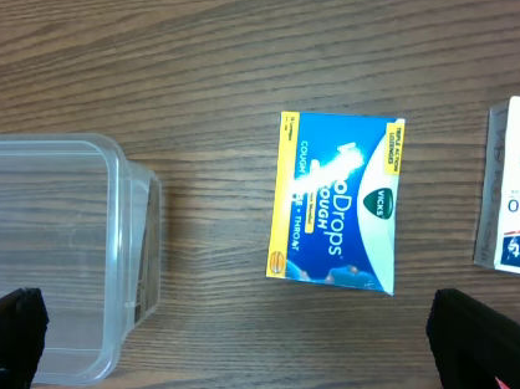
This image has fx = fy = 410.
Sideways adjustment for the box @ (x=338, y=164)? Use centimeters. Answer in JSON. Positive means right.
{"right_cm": 6.9}
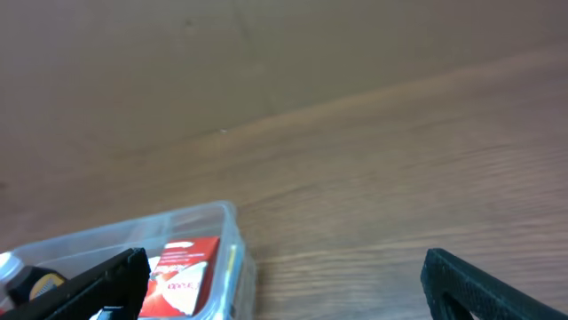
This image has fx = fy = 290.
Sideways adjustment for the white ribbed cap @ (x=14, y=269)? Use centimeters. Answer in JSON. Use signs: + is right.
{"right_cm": -31.2}
